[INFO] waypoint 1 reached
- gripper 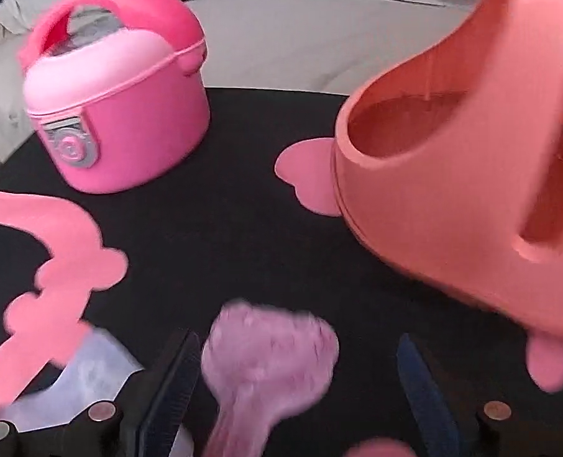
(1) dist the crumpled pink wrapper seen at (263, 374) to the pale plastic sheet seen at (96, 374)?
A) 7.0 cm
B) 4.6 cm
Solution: A)
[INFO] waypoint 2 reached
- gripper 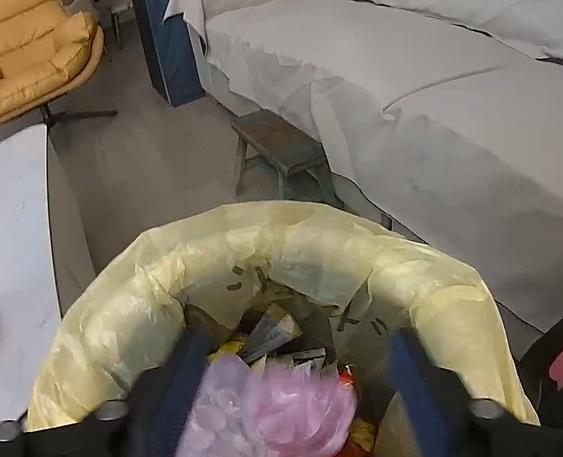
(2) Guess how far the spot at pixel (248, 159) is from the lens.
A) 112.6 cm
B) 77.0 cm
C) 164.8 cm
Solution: A)
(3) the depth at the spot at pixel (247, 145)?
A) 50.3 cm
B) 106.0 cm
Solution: B)
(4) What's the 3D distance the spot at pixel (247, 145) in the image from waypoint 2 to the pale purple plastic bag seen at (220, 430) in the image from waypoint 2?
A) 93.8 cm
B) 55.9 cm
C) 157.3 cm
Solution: A)
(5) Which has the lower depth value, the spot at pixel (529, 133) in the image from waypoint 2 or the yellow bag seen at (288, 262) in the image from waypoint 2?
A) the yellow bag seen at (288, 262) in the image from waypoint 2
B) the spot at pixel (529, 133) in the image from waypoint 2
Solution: A)
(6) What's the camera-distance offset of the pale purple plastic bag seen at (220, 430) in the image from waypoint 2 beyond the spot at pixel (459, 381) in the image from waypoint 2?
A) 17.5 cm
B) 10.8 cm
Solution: B)
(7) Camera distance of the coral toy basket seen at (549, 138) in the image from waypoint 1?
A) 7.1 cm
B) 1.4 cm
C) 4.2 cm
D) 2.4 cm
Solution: A)
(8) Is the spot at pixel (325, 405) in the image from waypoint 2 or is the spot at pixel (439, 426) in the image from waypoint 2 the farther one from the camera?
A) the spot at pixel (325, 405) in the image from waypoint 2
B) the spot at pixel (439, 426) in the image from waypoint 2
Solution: A)
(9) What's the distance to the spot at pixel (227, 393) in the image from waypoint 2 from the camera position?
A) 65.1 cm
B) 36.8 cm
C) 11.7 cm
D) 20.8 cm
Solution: D)
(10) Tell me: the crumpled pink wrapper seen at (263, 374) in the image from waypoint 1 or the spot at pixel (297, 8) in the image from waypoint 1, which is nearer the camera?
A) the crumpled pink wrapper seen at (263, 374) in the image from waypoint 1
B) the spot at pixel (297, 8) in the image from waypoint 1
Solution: A)
